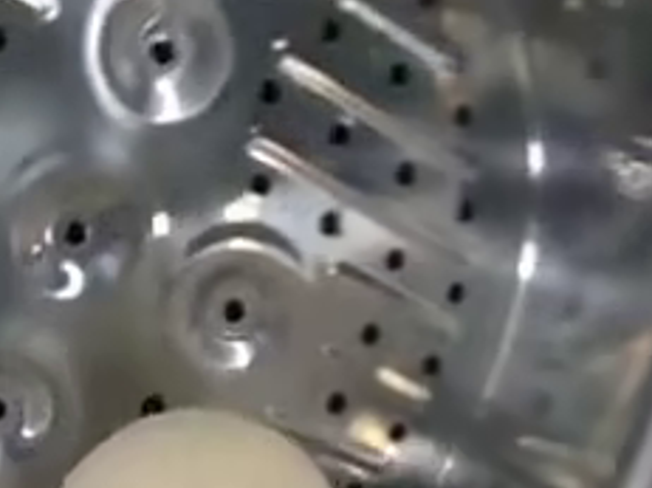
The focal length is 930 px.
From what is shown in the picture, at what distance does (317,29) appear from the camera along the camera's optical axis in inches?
10.39

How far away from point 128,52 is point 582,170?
132 millimetres

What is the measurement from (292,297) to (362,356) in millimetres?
30

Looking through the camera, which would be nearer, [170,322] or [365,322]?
[170,322]

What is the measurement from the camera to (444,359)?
294 millimetres

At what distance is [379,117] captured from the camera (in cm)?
27.6

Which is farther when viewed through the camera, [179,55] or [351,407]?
[351,407]

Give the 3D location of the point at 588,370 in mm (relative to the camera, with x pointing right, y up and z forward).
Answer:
(71, -36, 270)

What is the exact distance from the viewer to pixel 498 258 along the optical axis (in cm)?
29.8

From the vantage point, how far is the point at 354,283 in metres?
0.276

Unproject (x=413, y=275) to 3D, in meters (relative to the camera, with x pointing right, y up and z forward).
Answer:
(0.025, -0.010, 0.286)

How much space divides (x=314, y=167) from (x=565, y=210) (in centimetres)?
7.5

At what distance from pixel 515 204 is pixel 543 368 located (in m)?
0.050

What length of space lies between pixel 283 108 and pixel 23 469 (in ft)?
0.396

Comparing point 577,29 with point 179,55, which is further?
point 577,29

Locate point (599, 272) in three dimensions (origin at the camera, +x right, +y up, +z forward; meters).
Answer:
(0.074, -0.009, 0.276)

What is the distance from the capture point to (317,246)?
0.884 ft

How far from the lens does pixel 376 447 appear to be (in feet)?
0.936

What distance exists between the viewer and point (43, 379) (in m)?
0.235

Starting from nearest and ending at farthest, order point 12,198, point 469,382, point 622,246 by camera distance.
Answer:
point 12,198, point 622,246, point 469,382

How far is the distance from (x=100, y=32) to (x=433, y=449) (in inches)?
6.26

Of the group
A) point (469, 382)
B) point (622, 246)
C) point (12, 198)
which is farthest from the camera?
point (469, 382)

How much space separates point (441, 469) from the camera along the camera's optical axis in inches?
11.58
